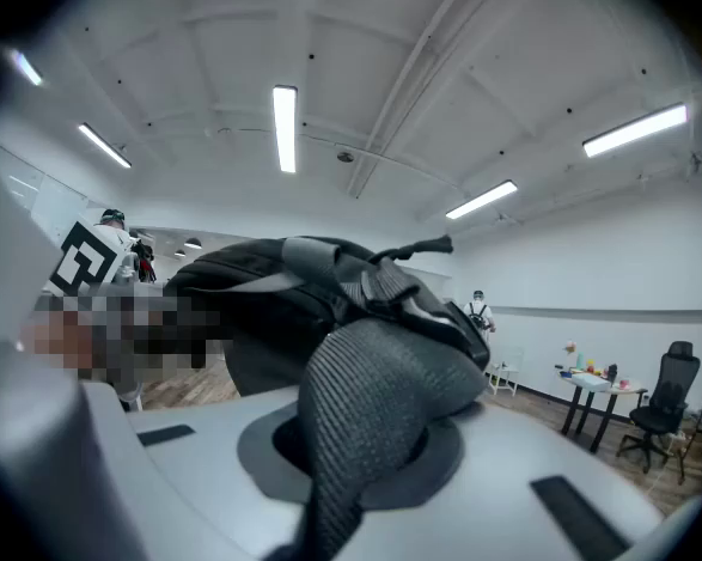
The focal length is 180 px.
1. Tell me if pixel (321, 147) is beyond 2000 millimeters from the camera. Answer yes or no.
Yes
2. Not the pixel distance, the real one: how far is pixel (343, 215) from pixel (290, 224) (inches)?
43.8 inches
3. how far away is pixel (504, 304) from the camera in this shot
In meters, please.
2.960 meters
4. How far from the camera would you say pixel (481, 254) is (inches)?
142.3 inches
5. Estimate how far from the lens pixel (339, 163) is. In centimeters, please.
297.5 centimeters
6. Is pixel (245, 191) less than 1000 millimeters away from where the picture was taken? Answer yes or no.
No
